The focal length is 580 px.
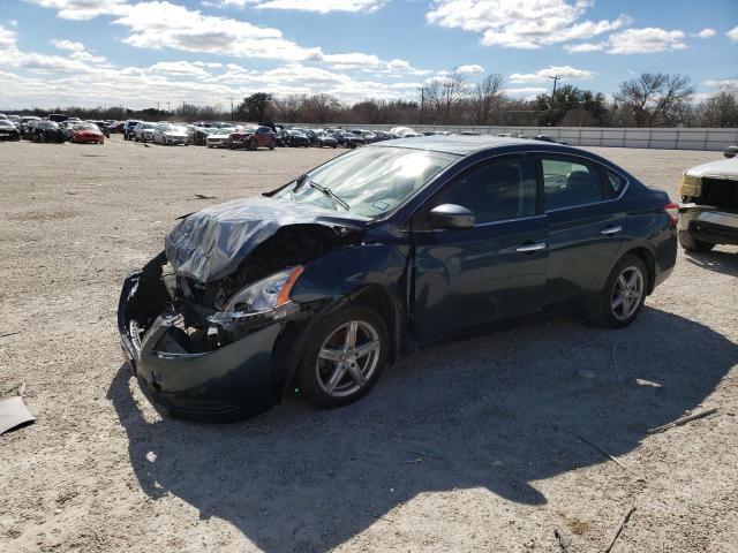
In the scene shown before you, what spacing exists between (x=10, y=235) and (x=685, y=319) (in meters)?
8.89

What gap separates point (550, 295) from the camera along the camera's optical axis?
15.2ft

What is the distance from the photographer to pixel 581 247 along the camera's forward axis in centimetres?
477

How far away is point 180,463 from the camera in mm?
3125

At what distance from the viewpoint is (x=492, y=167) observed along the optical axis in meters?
4.30

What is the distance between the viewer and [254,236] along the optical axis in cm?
356

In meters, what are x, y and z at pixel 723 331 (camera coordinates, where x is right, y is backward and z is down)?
(3.31, -5.42, 0.51)

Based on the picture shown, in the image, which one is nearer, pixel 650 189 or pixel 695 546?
pixel 695 546

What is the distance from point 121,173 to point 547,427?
18395mm

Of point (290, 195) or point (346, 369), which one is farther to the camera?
point (290, 195)

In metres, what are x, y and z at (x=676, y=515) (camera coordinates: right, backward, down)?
(1.51, -2.86, 1.18)

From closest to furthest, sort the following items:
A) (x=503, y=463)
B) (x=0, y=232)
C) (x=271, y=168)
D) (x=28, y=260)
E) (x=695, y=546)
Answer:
(x=695, y=546), (x=503, y=463), (x=28, y=260), (x=0, y=232), (x=271, y=168)

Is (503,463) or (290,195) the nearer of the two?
(503,463)

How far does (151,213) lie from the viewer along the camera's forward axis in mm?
10898

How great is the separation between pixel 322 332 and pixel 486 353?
5.86 feet

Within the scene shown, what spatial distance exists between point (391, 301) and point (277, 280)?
799mm

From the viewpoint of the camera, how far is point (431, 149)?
177 inches

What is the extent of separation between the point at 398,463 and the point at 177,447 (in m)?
1.25

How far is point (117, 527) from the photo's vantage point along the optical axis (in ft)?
8.70

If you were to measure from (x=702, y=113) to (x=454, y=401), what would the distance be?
295ft

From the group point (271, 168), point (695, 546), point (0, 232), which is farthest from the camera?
point (271, 168)

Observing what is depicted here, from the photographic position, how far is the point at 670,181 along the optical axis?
19.7 metres

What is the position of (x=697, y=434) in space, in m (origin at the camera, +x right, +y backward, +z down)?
(2.04, -3.61, 0.99)
